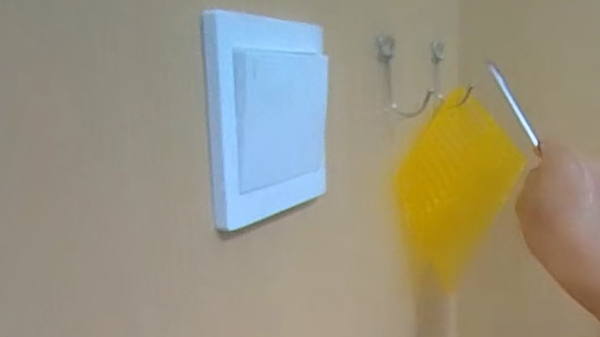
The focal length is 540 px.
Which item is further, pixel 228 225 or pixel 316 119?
pixel 316 119

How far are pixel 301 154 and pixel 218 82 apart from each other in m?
0.067

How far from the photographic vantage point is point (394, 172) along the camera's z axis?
0.390 m

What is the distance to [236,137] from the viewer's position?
213mm

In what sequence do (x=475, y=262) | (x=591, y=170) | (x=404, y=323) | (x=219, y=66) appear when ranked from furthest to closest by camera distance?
(x=475, y=262) > (x=404, y=323) > (x=591, y=170) > (x=219, y=66)

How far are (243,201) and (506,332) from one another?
0.460 meters

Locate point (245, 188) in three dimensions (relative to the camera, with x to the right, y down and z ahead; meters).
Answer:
(-0.023, 0.008, 0.221)

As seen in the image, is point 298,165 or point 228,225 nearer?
point 228,225

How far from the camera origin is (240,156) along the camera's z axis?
0.216 meters

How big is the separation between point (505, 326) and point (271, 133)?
455 millimetres

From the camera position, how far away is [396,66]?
1.504 feet

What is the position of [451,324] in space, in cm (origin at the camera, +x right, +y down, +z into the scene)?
(14.5, 14.9, 51.4)

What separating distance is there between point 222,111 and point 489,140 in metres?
0.303

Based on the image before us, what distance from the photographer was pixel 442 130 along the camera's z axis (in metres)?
0.421

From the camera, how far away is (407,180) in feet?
1.293

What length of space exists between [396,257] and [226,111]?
237 mm

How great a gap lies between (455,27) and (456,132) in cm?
12.2

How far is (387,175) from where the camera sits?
15.32 inches

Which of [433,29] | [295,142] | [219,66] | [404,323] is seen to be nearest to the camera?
[219,66]

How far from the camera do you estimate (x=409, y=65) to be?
0.464m

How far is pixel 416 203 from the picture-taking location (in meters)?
0.398

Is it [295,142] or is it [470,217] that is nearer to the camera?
[295,142]

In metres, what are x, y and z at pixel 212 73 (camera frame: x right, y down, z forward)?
(-0.033, -0.036, 0.205)
